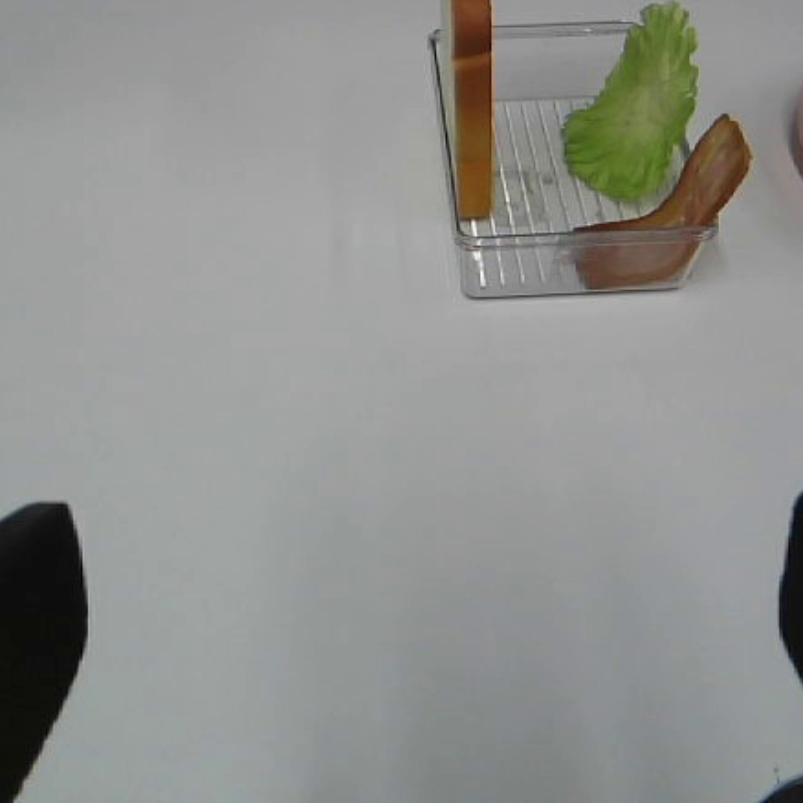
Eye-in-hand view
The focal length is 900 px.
(1) For alignment with the bread slice, would you move the gripper left or right? Answer in JSON.
Solution: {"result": "right"}
(2) In its own camera frame, must the tool tip rise or drop to point straight at the bread slice? Answer in JSON.
Solution: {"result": "up"}
